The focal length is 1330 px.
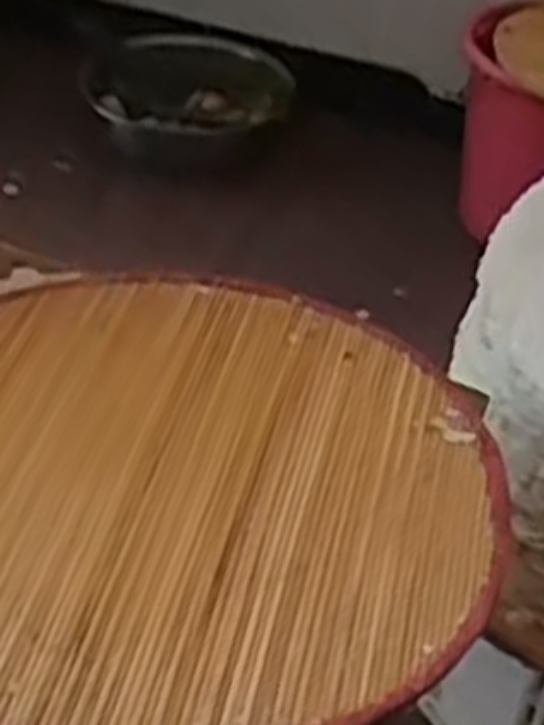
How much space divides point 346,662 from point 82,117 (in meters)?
1.62

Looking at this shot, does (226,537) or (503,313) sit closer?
(226,537)

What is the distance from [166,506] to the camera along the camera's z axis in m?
0.84

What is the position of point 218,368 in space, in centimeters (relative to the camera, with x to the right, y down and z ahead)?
(-3.8, 0.5, 95.4)

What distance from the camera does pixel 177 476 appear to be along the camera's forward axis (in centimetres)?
86.8

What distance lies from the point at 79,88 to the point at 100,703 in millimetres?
1606

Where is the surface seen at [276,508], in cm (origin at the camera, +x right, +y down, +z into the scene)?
(0.3, 9.2, 83.4)

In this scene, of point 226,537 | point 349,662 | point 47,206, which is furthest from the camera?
point 47,206

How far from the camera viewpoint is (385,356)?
0.96 meters

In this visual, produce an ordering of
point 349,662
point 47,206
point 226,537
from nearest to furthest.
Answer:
point 349,662 < point 226,537 < point 47,206

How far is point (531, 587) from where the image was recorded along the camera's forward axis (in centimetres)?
101.3

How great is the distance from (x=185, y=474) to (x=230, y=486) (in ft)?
0.10

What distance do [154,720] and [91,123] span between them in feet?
5.36

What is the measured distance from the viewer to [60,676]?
71.2 cm

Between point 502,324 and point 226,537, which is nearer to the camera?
point 226,537

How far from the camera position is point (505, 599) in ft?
3.36

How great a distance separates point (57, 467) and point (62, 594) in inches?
4.61

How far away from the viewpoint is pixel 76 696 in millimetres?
702

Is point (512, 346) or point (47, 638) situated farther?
point (512, 346)

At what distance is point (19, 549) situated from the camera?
0.79m

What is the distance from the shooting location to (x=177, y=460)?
0.88 metres

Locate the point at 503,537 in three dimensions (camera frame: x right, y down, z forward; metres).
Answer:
(0.148, 0.112, 0.841)

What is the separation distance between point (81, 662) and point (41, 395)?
0.785ft
